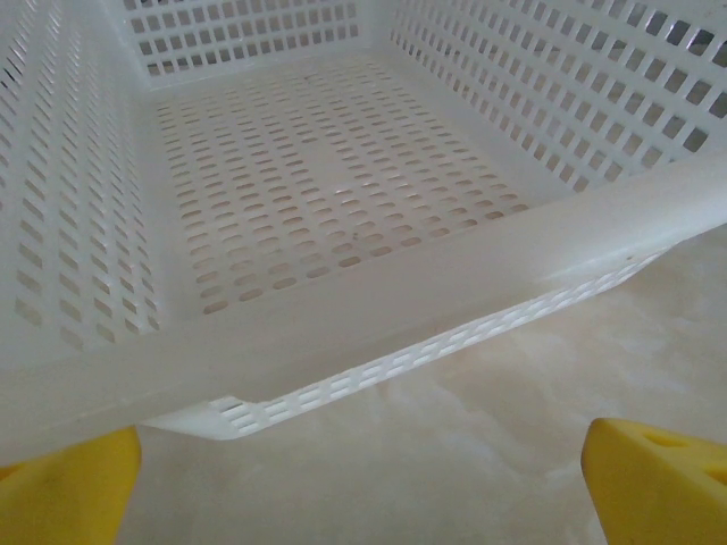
1. depth from camera for the spot at pixel (617,137)
19.2 centimetres
2. Is the white basket near (342,312) set back farther from the camera than the spot at pixel (91,282)? (Y/N)
N
3. Check whether the distance from the camera to the spot at pixel (334,223) is below 10 centimetres. (Y/N)
N
4. What is the distance between the camera and the spot at pixel (21,35)?
18.3 centimetres
